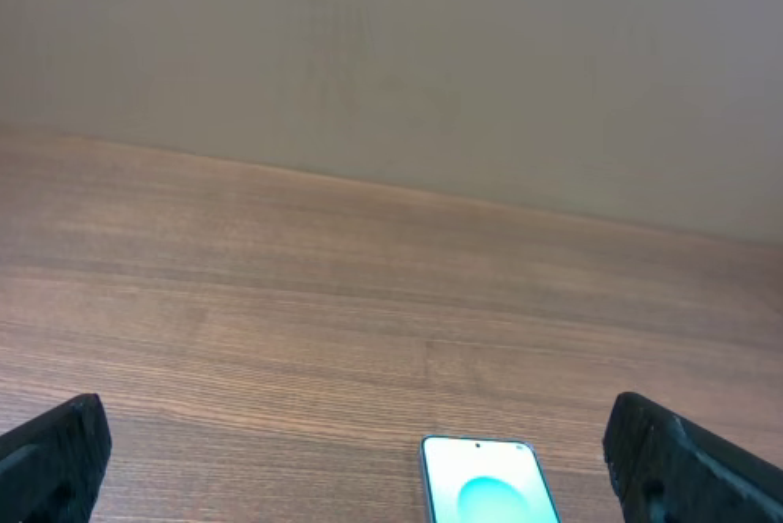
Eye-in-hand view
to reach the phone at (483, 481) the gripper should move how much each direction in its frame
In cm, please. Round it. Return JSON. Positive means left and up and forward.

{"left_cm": -7, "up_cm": -17, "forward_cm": 12}

